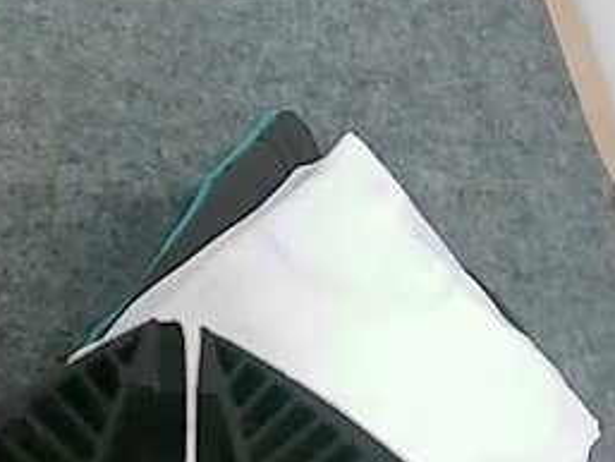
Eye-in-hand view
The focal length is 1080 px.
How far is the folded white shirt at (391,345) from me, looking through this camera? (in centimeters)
Around 38.2 centimeters.
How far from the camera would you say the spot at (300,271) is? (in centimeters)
Around 37.7 centimeters.
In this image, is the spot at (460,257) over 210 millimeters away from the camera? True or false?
True.
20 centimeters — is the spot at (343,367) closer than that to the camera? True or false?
False.
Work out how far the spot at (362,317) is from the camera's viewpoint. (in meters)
Around 0.381 meters.
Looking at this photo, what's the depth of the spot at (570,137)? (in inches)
Around 22.2 inches.
